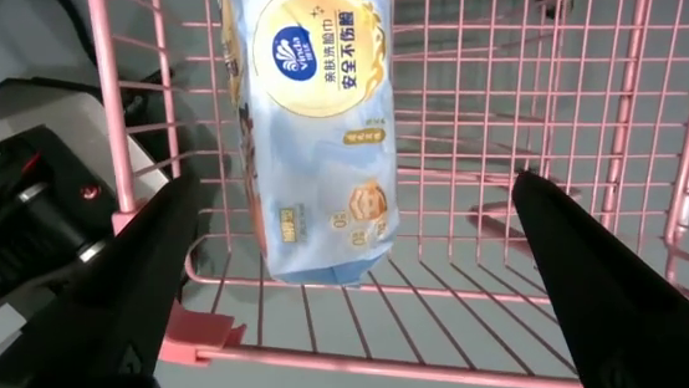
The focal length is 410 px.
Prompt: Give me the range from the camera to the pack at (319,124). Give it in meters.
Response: Approx. 0.198 m

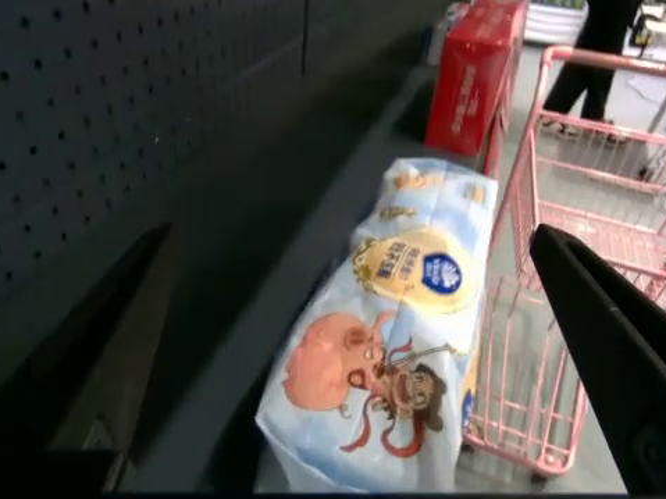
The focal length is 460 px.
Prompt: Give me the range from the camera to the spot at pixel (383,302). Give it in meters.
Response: Approx. 0.204 m

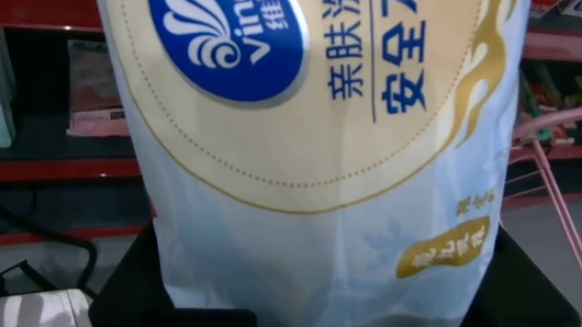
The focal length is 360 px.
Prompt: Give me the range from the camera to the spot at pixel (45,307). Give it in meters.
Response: Approx. 0.855 m

